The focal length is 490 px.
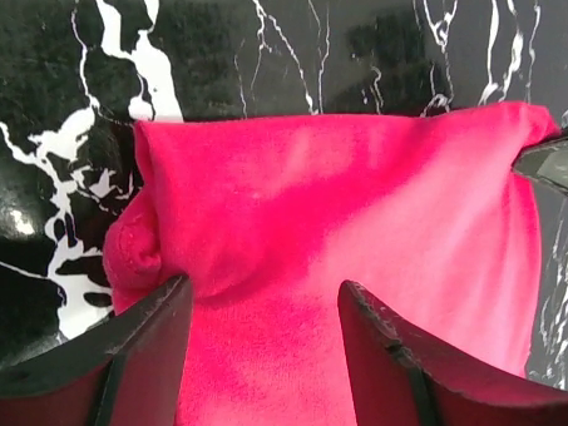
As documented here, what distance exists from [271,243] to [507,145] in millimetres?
141

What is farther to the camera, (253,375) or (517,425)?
(253,375)

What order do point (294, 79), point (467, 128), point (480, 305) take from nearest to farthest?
point (294, 79) < point (467, 128) < point (480, 305)

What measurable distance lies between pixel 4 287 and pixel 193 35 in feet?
0.309

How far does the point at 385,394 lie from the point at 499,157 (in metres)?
0.174

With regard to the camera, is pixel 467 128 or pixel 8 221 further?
pixel 467 128

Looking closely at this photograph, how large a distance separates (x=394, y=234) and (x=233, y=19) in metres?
0.100

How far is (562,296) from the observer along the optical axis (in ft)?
1.228

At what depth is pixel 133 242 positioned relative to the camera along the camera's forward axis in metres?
0.140

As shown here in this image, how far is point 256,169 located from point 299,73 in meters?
0.048

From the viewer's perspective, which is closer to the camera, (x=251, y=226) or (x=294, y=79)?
(x=251, y=226)

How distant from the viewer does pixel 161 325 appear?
0.367 feet

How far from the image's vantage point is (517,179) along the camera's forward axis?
25.6 centimetres

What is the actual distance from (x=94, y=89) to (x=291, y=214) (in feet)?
0.238

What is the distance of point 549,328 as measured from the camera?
36.8 centimetres

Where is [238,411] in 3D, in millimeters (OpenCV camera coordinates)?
(-15, 67, 162)

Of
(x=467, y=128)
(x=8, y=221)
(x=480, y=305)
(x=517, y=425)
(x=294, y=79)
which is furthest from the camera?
(x=480, y=305)

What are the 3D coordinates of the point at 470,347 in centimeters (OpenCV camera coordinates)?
(9.3, 6.7, 24.2)

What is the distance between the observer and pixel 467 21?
0.247 meters

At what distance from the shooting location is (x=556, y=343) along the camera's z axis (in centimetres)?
38.2

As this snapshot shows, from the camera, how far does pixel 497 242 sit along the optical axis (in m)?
0.245

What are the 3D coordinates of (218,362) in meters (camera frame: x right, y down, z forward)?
(-0.021, 0.049, 0.156)

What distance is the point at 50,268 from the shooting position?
0.138 m
